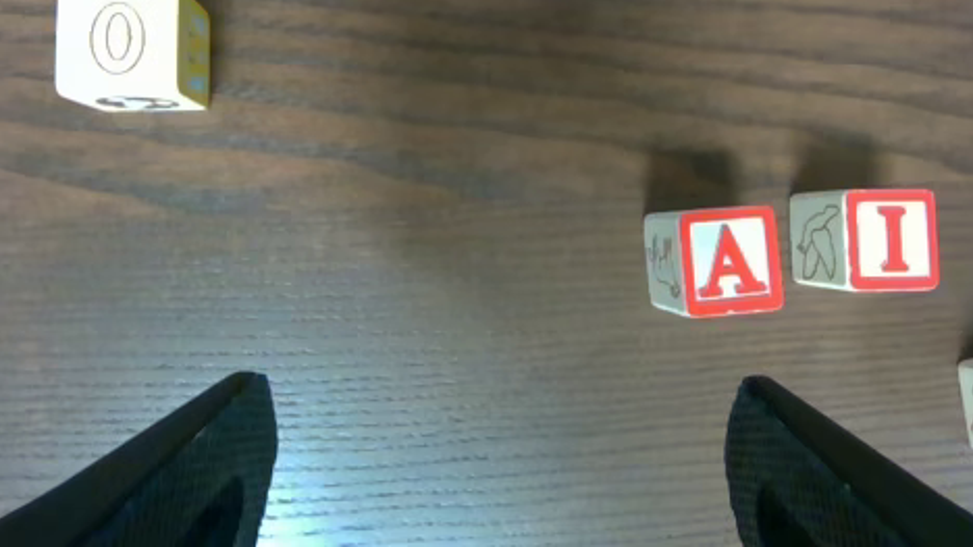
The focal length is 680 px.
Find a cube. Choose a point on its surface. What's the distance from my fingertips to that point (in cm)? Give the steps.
Where the fingertips would meet: pixel (489, 412), depth ≈ 9.5 cm
Cube: pixel (714, 258), depth ≈ 19.1 cm
Forward = object depth − fingertip depth = 19.1 − 9.5 = 9.6 cm
Right of the fingertips ≈ 6.2 cm
Down from the fingertips ≈ -1.0 cm
Distance = √(forward² + right² + down²) = √(9.6² + 6.2² + (-1.0)²) = 11.5 cm
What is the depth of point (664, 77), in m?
0.225
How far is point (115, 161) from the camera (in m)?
0.201
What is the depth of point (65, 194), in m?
0.199
